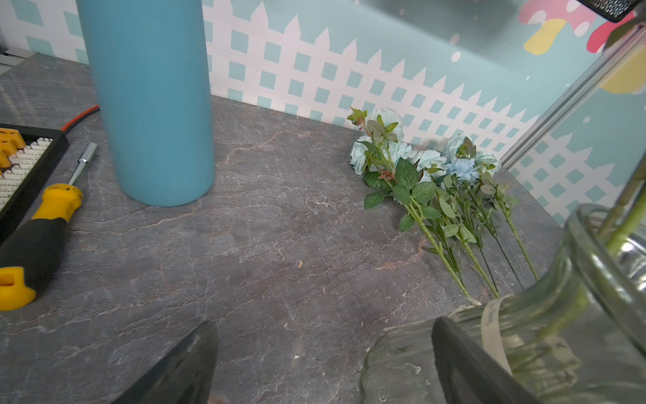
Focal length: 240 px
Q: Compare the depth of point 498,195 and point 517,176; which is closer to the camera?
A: Point 498,195.
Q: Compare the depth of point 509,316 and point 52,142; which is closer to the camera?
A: Point 509,316.
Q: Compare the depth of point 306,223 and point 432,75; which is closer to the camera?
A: Point 306,223.
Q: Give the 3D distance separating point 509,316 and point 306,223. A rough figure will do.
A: 240 millimetres.
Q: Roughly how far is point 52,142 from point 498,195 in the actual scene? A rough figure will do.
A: 713 millimetres.
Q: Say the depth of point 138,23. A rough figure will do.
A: 158 millimetres.
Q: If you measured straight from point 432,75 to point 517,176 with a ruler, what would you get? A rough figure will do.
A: 479 millimetres.
